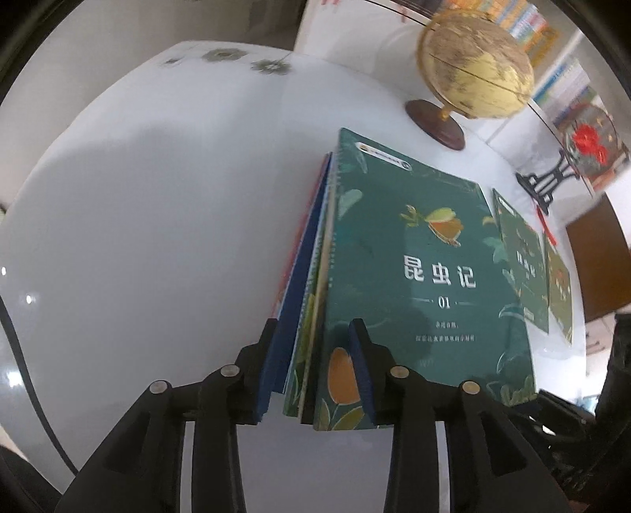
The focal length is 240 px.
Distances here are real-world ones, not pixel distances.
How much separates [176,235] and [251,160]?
0.10m

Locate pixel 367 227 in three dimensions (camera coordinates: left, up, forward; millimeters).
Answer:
(-37, 24, 161)

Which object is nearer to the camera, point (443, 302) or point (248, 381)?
point (248, 381)

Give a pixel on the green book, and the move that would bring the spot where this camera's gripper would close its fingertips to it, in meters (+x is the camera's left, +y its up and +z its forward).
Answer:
[414,276], offset (-0.069, 0.026, 0.024)

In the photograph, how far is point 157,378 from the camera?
135 millimetres

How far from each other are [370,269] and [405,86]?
1.540 ft

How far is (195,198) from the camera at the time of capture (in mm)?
194

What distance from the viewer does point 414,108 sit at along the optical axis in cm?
34.1

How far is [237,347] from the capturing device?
16.1cm

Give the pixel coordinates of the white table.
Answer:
[158,236]

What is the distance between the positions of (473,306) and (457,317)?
0.83 inches

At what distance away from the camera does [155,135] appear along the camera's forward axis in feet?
0.69

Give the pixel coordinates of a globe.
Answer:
(477, 74)

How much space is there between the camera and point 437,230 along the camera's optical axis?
17.8 cm

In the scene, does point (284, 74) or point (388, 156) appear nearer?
point (388, 156)

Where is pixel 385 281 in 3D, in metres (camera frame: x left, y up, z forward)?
(-0.045, -0.012, 0.147)

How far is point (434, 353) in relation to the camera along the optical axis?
0.440ft

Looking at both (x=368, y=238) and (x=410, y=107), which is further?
(x=410, y=107)

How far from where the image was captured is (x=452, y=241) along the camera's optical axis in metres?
0.18

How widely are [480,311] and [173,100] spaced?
1.391ft
